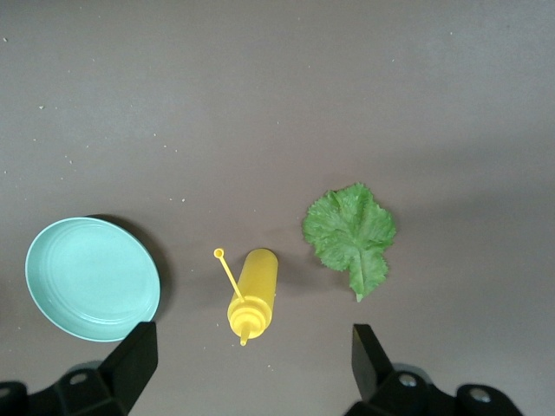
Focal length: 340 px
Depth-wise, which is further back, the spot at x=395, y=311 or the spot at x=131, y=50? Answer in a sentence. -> Between the spot at x=395, y=311 and the spot at x=131, y=50, the more distant from the lens is the spot at x=395, y=311.
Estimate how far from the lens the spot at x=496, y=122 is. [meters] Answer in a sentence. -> As far as I can tell, the spot at x=496, y=122 is 0.424m from the camera.
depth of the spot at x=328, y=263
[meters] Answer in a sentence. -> Relative to the camera, the spot at x=328, y=263 sits at a depth of 0.455m.
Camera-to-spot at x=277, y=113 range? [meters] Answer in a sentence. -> The z-distance from the camera to the spot at x=277, y=113 is 0.434m.
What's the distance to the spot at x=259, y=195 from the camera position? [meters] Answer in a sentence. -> From the lens, the spot at x=259, y=195 is about 0.463m away.
